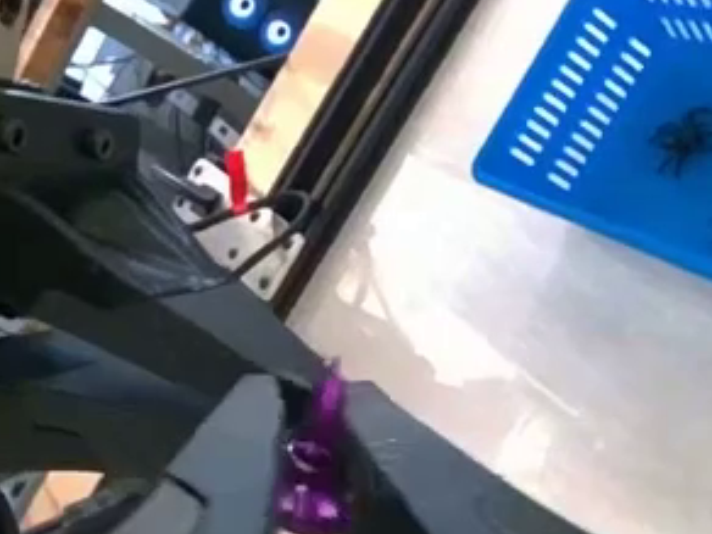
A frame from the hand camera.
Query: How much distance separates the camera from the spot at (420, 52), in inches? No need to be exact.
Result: Around 20in.
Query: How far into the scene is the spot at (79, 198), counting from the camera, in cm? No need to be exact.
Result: It's 13cm away.
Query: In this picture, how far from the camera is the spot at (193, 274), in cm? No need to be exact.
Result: Estimated at 13cm.
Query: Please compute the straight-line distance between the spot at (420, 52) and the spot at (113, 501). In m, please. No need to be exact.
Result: 0.36m
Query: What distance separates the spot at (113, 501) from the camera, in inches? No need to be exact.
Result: Close to 21in.
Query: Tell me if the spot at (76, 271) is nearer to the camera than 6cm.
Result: No.
